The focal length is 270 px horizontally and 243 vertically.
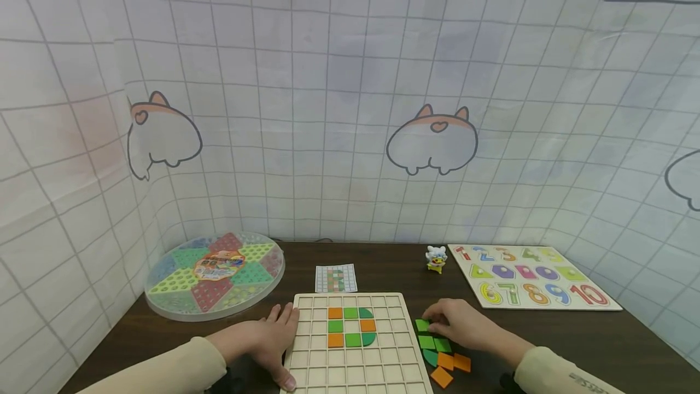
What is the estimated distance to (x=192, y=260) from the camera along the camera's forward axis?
0.640m

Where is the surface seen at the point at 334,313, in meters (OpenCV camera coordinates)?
(-0.031, 0.247, 0.524)

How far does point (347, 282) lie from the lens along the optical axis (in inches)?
23.94

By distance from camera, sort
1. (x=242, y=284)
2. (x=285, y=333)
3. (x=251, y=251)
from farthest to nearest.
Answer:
1. (x=251, y=251)
2. (x=242, y=284)
3. (x=285, y=333)

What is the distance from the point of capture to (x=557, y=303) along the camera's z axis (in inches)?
22.91

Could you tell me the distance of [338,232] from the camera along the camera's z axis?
0.761 m

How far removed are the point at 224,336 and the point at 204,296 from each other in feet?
0.783

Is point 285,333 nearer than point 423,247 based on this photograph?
Yes

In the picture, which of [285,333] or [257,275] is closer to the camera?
[285,333]

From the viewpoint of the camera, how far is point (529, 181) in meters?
0.677

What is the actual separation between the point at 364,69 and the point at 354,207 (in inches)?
14.04

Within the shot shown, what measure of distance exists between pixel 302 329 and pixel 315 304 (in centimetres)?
6.2

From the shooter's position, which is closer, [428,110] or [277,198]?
[428,110]

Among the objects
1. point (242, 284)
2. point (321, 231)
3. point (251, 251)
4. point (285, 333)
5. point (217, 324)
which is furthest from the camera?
point (321, 231)

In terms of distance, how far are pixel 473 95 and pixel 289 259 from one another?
1.914 feet

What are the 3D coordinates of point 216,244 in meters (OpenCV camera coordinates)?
(-0.342, 0.132, 0.694)

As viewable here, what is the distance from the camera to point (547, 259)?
70.8 cm

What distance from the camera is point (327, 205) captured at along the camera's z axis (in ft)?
2.341

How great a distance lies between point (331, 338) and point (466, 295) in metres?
0.311

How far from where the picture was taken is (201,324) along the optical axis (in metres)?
0.505

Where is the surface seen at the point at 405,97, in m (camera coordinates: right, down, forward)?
(0.114, -0.233, 0.570)

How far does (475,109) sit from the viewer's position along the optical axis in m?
0.582

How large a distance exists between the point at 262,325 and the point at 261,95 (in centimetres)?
47.2
